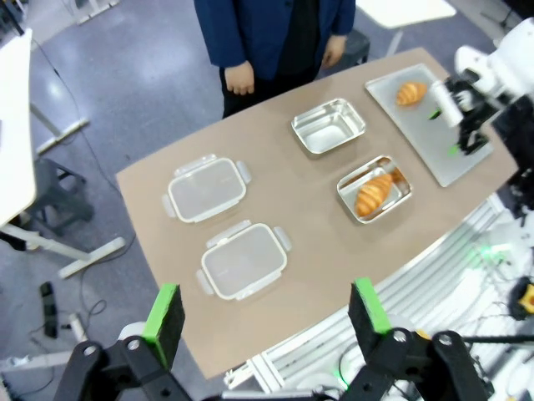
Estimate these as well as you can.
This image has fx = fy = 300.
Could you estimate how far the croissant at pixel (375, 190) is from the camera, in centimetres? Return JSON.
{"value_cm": 72.5}
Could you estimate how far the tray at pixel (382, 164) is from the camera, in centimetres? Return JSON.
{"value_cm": 78.0}
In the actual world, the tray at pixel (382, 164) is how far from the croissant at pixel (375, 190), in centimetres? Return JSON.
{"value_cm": 10.0}
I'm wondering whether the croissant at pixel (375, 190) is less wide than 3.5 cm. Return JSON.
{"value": false}
